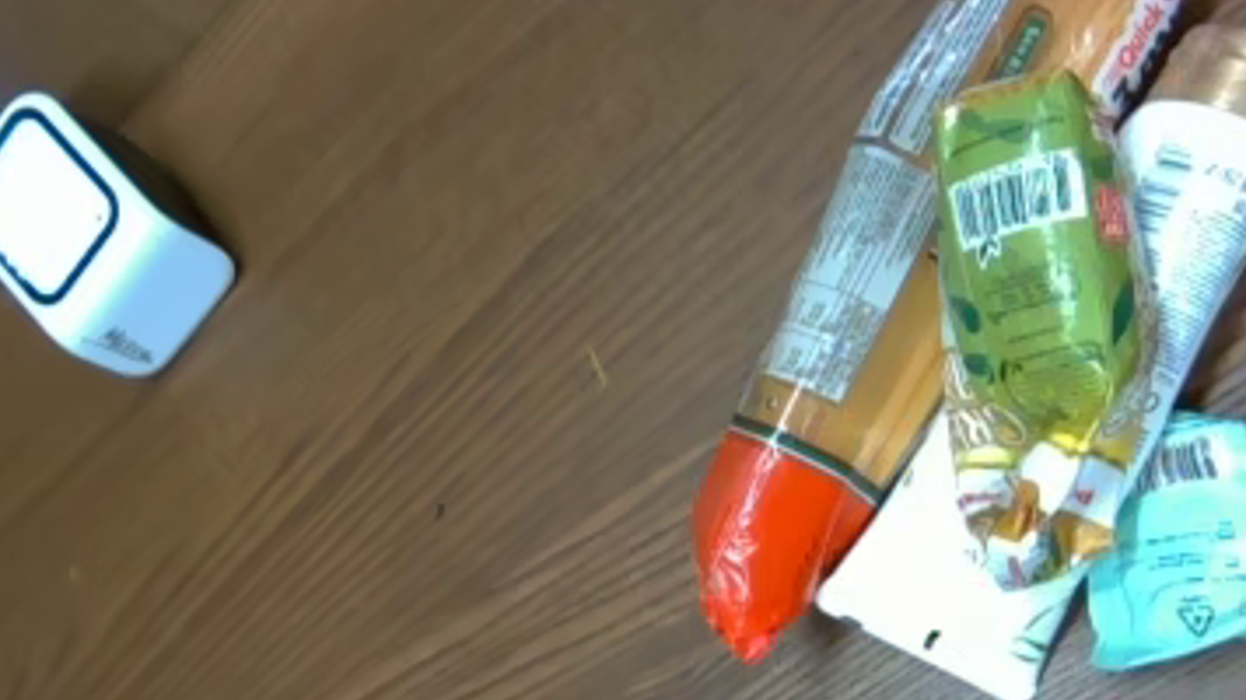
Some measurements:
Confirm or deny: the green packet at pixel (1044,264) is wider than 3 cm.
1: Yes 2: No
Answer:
1
